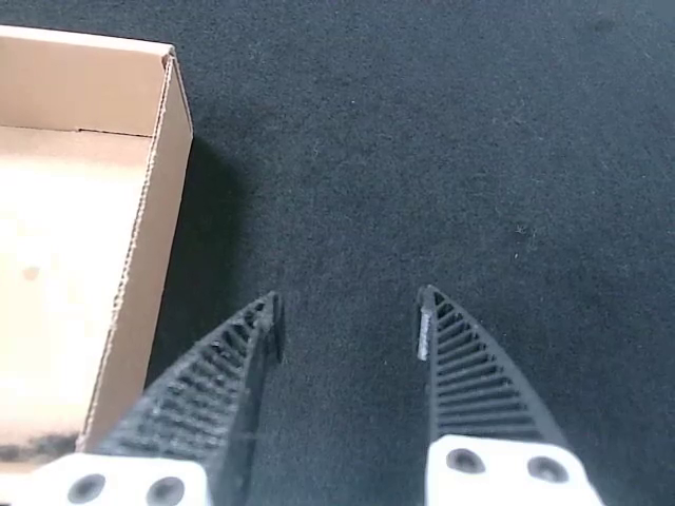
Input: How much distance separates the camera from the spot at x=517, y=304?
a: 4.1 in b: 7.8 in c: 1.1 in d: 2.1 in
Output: b: 7.8 in
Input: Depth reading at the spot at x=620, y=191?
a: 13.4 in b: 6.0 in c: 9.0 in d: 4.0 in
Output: c: 9.0 in
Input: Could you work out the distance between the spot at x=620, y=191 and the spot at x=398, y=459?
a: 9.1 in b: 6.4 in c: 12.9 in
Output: b: 6.4 in
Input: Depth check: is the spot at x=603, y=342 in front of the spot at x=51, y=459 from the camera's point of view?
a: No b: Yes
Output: a: No
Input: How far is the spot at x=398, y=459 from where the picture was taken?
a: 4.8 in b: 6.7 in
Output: b: 6.7 in
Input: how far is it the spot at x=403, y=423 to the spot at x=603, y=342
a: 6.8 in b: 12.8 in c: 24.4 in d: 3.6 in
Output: d: 3.6 in
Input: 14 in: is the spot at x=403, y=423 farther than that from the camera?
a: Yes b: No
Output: b: No
